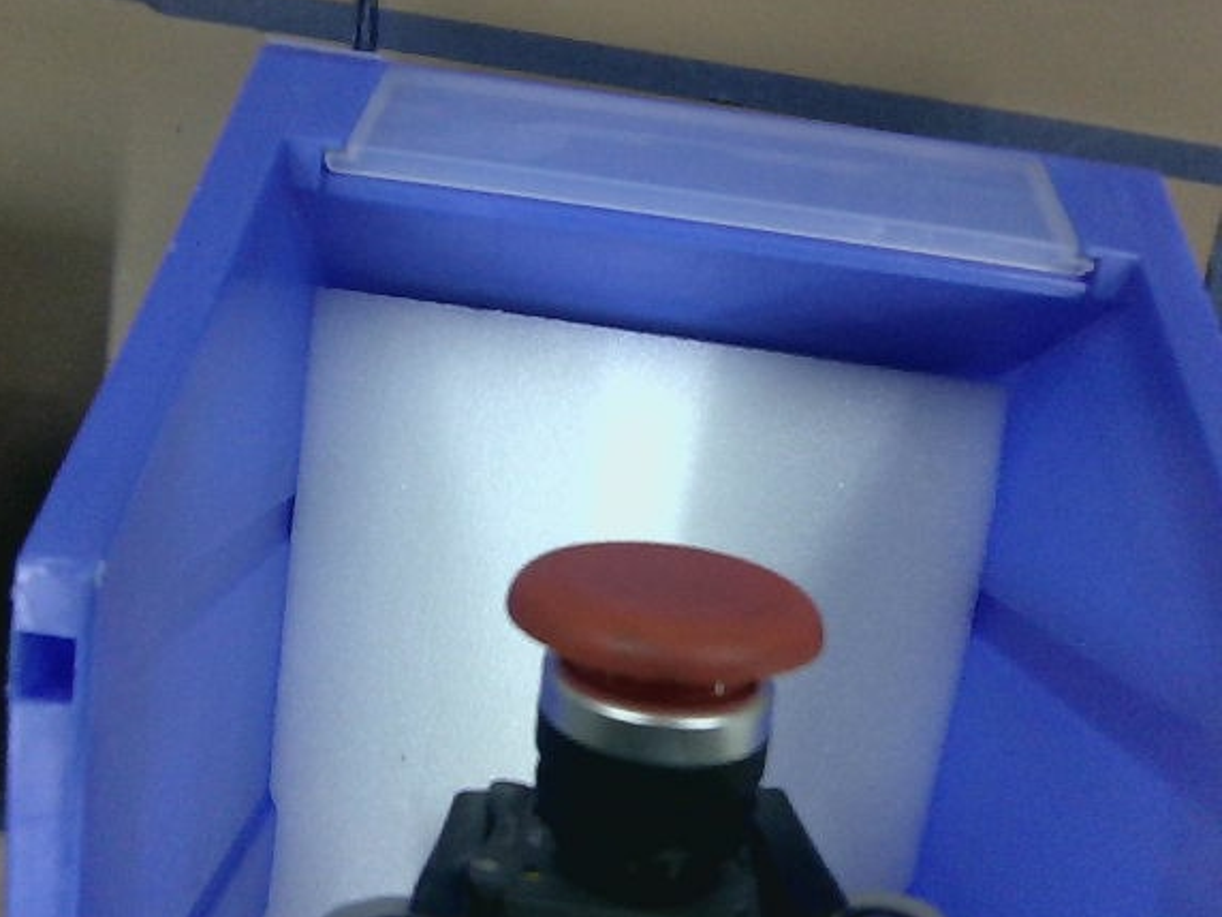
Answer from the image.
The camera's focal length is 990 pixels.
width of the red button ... 1.7 inches.
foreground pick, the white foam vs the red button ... The red button.
